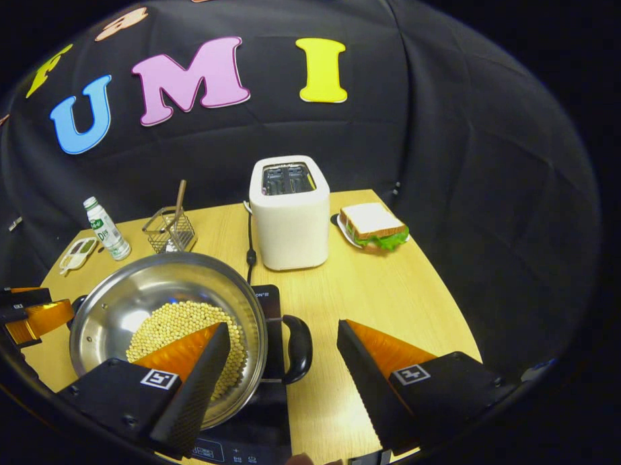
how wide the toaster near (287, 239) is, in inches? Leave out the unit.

4.5

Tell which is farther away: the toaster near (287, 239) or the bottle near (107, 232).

bottle

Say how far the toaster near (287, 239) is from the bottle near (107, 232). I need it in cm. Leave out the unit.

47.1

